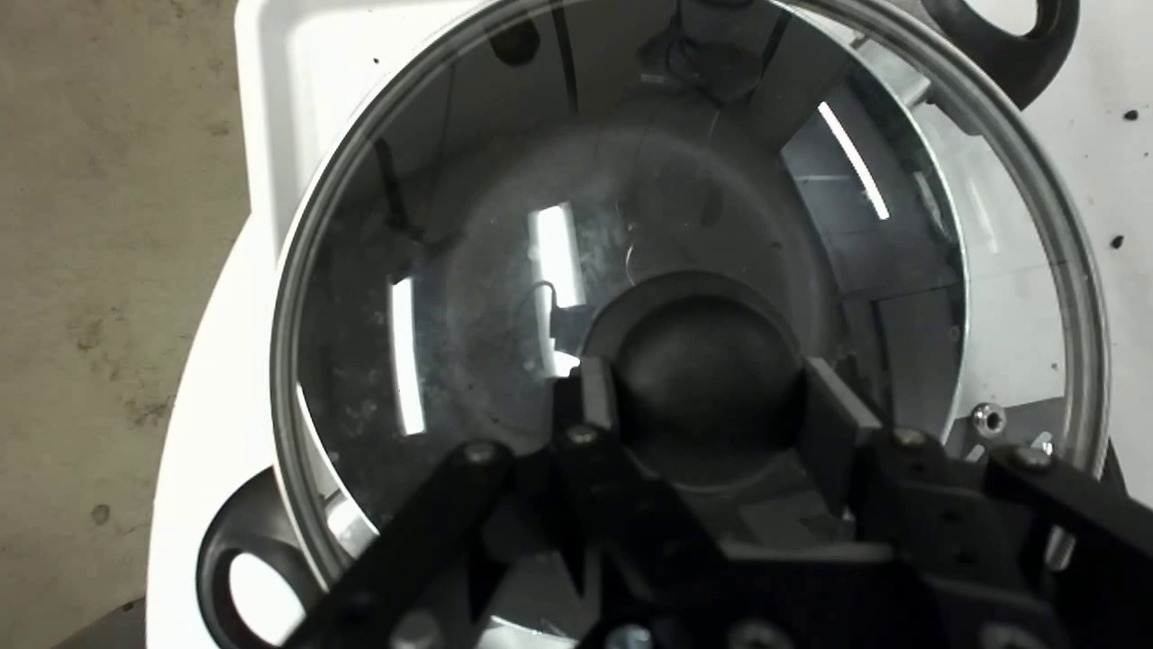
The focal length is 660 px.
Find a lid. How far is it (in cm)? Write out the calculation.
Location: (767, 151)
Endpoints: (277, 311), (1066, 196)
Span in the image = sqrt((1066 - 277)^2 + (311 - 196)^2) = 797 px
Actual span: about 23.8 cm
Depth = focal length * actual span / span in the image = 660 * 23.8 / 797 = 19.7 cm
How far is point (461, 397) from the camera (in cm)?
20.9
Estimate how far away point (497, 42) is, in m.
0.198
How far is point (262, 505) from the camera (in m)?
0.263
